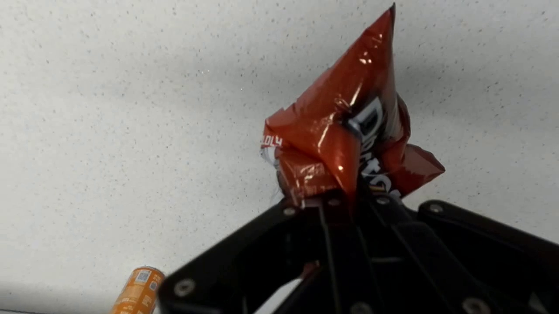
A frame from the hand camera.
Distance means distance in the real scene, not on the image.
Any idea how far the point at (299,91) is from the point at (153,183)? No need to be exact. 234 millimetres
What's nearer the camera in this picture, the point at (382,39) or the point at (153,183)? The point at (382,39)
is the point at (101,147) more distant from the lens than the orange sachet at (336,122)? Yes
